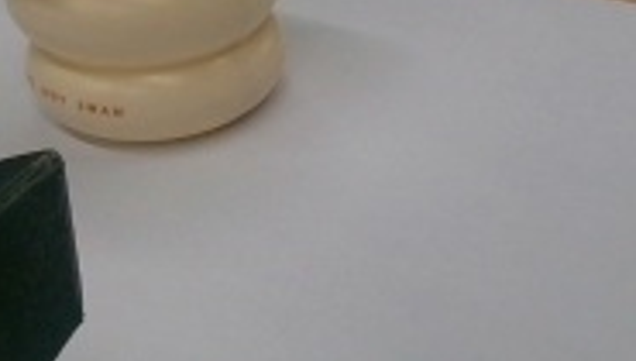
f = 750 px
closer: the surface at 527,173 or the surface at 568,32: the surface at 527,173
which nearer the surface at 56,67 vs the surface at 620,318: the surface at 620,318
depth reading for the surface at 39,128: 11.9 inches
